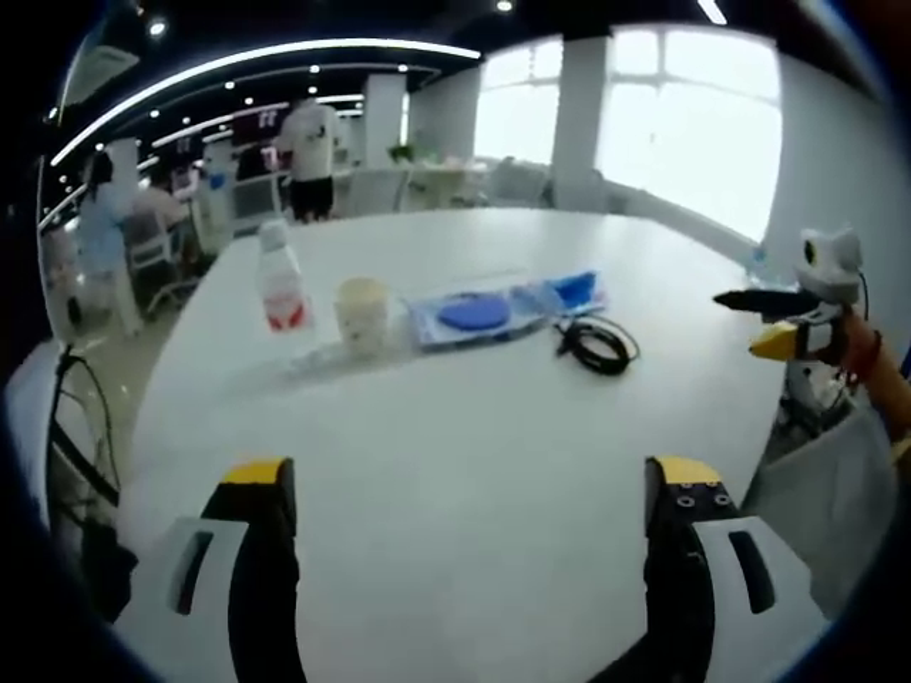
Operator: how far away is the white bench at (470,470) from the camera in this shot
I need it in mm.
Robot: 243
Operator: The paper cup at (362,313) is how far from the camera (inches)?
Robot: 12.4
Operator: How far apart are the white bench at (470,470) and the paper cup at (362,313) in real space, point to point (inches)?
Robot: 7.7
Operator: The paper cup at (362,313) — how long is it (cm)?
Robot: 9.3
